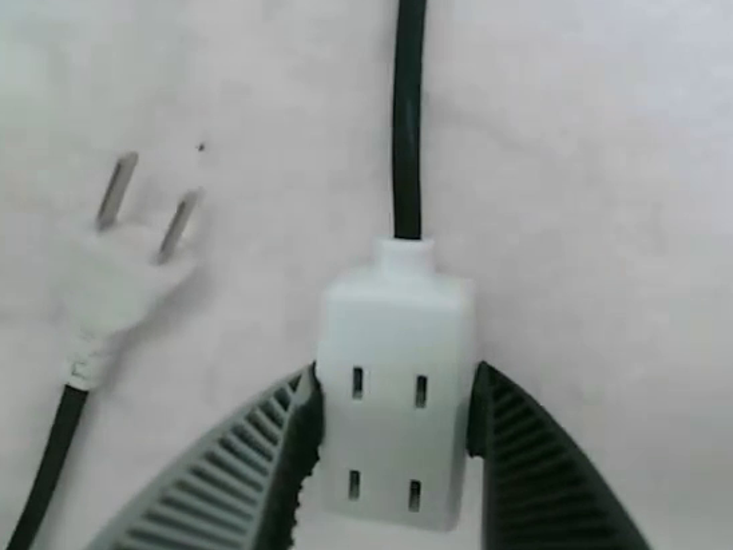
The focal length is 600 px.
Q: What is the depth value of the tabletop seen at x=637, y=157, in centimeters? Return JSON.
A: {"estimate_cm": 12}
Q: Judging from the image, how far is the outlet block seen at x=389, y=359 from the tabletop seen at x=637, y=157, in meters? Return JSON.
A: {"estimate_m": 0.06}
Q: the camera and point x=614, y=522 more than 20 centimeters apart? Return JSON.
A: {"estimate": false}
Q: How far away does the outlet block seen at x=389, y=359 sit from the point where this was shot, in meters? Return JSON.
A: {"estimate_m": 0.11}
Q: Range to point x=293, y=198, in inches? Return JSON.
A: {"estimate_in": 5}
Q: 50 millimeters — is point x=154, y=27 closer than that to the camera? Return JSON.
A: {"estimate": false}
